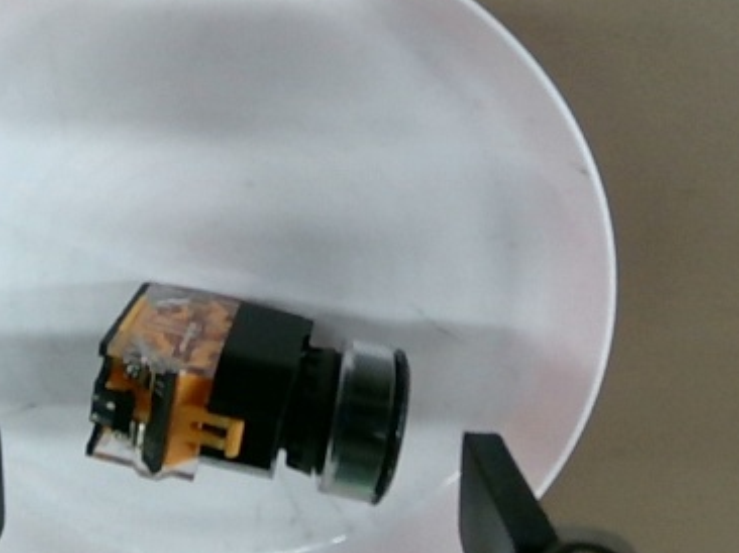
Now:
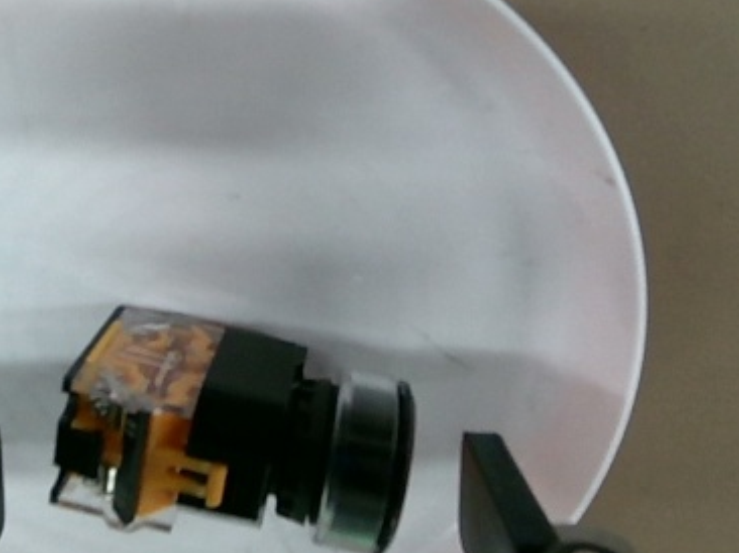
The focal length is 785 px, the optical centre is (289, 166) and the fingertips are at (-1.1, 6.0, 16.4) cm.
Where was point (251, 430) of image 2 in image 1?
[264, 390]
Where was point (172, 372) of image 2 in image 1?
[194, 340]
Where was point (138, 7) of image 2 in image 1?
[164, 15]
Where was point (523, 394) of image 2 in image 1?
[507, 364]
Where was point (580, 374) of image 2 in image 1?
[558, 346]
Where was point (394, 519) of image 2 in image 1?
[391, 469]
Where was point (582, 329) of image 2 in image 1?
[559, 306]
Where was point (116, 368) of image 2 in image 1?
[145, 336]
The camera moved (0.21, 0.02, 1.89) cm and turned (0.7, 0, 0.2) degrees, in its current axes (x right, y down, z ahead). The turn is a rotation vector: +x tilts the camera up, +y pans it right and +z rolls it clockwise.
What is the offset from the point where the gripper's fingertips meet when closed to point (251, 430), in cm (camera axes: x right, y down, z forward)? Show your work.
Match in image 1: (264, 390)
Lens distortion: small
Corrected for the turn = (264, 390) rotated by (-0.7, 0, -0.2) degrees = (265, 400)
Shift in y = 400 - 430 = -30 px
Pixels from centre = 400 - 166 = 234 px
Depth = (focal length * move down - pixels from centre * move ahead) / shift = (785 * 0.02 - 234 * 1.89) / (-30) = (15.7 - 442.26) / (-30) = -426.56 / (-30) = 14.2 cm
Right of the camera = (x - centre x) * depth / focal length = (251 - 289) * 14.2 / 785 = -0.7 cm
Down from the camera = (y - centre y) * depth / focal length = (430 - 166) * 14.2 / 785 = 4.8 cm
From the fingertips = (right, down, depth) - fingertips = (-0.7, 4.8, 14.2) - (-1.1, 6.0, 16.4) = (0.4, -1.2, -2.2) cm
Would closing now pinch that exact spot? maybe
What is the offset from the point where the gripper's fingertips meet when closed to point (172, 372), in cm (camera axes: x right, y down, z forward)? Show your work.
Match in image 1: (194, 340)
Lens distortion: small
Corrected for the turn = (194, 340) rotated by (-0.7, 0, -0.2) degrees = (194, 350)
Shift in x = 194 - 172 = 22 px
Pixels from centre = 194 - 289 = -95 px
Depth = (focal length * move right - pixels from centre * move ahead) / shift = (785 * 0.21 - (-95) * 1.89) / 22 = (164.85 - (-179.55)) / 22 = 344.4 / 22 = 15.7 cm
Right of the camera = (x - centre x) * depth / focal length = (172 - 289) * 15.7 / 785 = -2.3 cm
Down from the camera = (y - centre y) * depth / focal length = (372 - 166) * 15.7 / 785 = 4.1 cm
From the fingertips = (right, down, depth) - fingertips = (-2.3, 4.1, 15.7) - (-1.1, 6.0, 16.4) = (-1.2, -1.9, -0.7) cm
Would closing now pinch that exact spot? no
